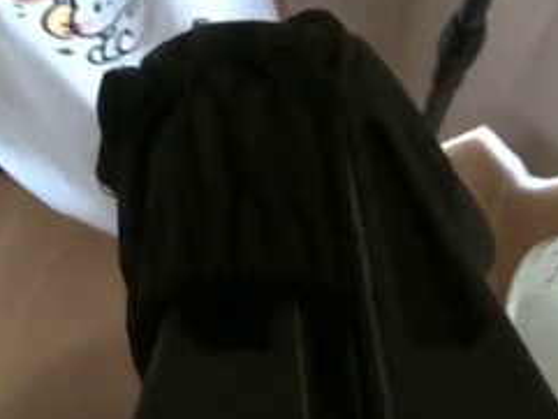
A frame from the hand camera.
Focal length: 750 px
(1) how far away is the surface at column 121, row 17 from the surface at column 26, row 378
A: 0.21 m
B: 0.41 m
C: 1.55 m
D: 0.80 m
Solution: D
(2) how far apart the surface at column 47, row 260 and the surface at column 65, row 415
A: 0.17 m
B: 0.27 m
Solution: B
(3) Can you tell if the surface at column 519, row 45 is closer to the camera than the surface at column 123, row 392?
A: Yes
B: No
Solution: A
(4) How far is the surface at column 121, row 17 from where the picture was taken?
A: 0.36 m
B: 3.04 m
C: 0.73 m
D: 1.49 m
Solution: C
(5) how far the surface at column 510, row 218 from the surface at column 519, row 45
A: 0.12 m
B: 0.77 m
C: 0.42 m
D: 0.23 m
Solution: C
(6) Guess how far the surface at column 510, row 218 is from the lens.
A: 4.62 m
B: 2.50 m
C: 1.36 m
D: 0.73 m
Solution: C
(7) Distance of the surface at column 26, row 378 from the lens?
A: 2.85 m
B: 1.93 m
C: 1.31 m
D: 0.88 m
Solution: C
